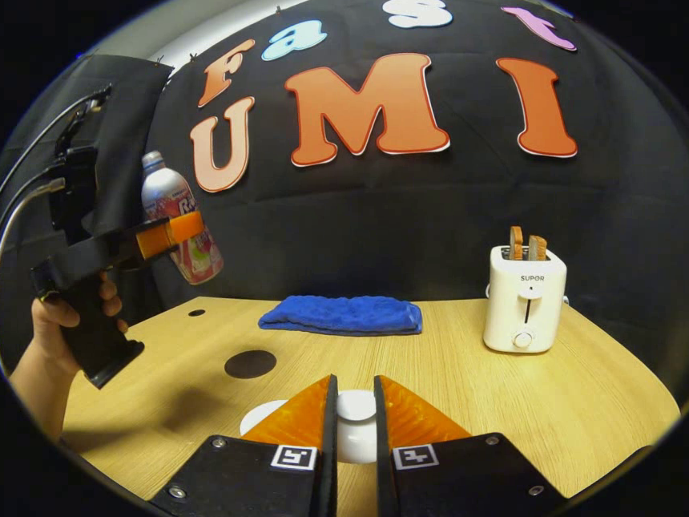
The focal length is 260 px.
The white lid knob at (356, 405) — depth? About 11.2 centimetres from the camera.
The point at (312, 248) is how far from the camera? Around 64.5 centimetres.
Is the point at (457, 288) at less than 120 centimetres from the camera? Yes
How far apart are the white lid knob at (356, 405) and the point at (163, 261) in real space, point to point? That's roughly 102.4 centimetres.
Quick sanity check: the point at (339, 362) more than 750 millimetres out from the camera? No
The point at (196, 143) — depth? Estimated at 71.3 centimetres.
